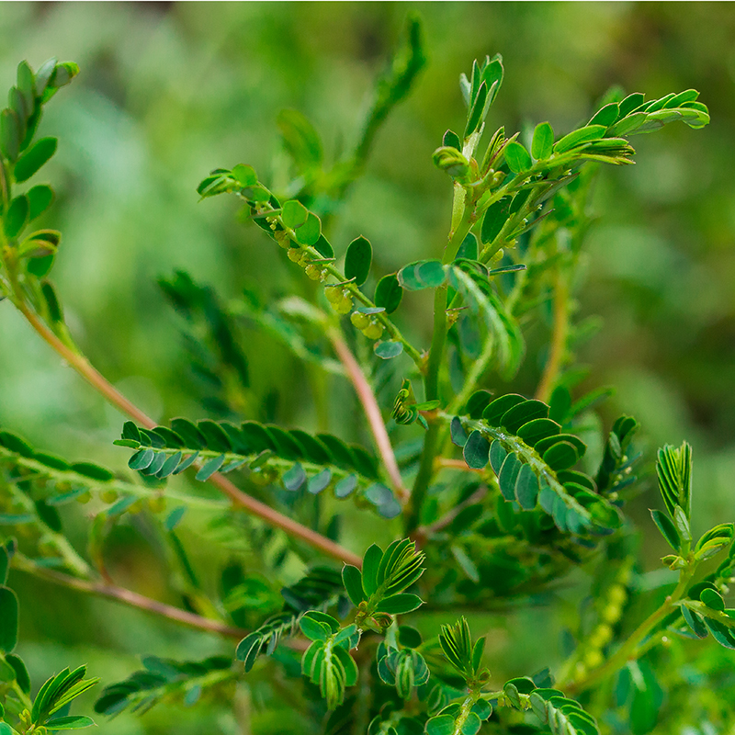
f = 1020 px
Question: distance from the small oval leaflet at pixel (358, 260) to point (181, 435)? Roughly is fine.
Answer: ~41 millimetres

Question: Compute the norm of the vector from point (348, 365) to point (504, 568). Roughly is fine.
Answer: ~54 millimetres

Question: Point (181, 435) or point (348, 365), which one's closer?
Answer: point (181, 435)

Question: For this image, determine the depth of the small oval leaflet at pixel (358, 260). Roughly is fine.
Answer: ~161 millimetres

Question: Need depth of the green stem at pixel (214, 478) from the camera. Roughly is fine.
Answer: ~175 millimetres

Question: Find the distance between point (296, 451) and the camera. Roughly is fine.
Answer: ~173 millimetres

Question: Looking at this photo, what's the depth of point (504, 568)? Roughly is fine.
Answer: ~184 millimetres

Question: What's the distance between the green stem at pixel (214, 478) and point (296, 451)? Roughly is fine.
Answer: ~15 millimetres

